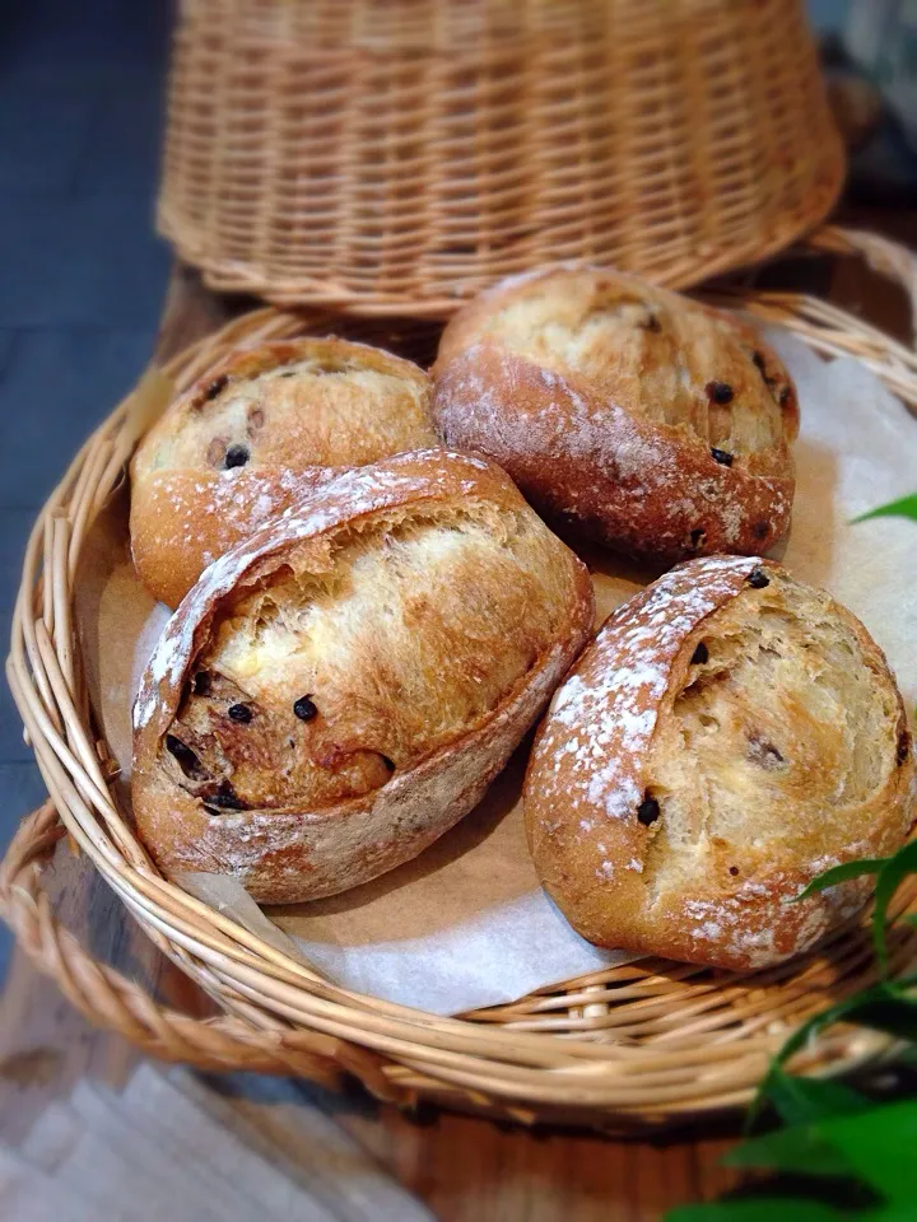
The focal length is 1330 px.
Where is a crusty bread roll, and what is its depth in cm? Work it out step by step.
Location: (354, 679)
Endpoints: (159, 862), (530, 511)
Apparent size = sqrt((530 - 159)**2 + (862 - 511)**2) = 511 px
Real size ~ 13.5 cm
Distance = focal length * real size / apparent size = 1330 * 13.5 / 511 = 35.1 cm
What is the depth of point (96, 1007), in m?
0.292
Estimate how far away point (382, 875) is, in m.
0.374
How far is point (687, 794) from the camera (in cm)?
33.0
